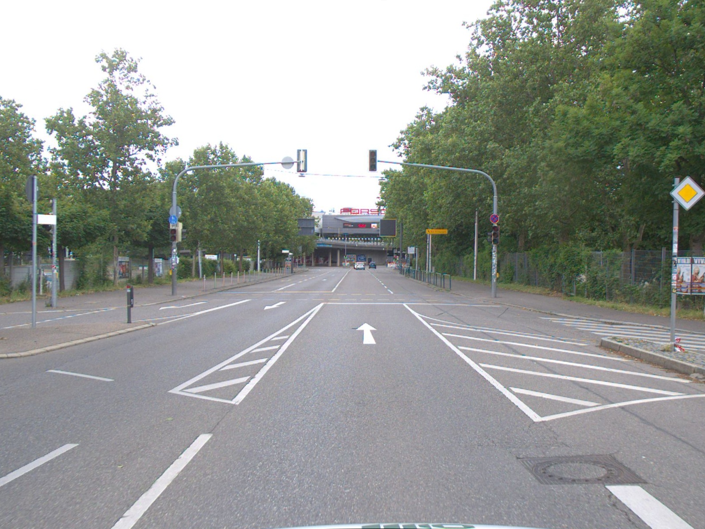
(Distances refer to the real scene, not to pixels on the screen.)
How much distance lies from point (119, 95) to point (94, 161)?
14.1ft

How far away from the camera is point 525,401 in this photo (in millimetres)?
8012

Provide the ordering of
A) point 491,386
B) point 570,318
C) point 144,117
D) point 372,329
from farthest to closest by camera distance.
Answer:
point 144,117 > point 570,318 > point 372,329 > point 491,386

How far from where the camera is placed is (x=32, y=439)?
6402 millimetres

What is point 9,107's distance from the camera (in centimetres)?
5809

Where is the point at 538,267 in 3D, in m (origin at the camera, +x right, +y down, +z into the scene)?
(10.60, 0.17, 40.17)

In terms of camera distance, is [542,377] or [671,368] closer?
[542,377]

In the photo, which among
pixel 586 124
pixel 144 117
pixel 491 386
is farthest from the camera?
pixel 144 117

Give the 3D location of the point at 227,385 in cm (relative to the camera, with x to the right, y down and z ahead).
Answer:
(-161, 148, 926)

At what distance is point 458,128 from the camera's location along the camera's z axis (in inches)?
1627

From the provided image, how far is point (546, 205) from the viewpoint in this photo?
32.7 m

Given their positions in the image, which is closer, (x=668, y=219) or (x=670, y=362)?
(x=670, y=362)

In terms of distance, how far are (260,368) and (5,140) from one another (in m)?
56.3

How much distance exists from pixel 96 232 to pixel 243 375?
77.3 feet

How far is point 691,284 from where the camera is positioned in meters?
23.4

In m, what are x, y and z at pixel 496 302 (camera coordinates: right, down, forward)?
(6.16, 1.55, 30.27)

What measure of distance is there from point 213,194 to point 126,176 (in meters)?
16.8

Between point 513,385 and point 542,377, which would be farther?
point 542,377

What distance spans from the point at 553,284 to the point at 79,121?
2487 cm

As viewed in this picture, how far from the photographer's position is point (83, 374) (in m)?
10.1

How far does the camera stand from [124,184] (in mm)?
35204

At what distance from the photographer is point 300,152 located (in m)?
33.7

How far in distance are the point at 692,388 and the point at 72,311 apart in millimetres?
19569
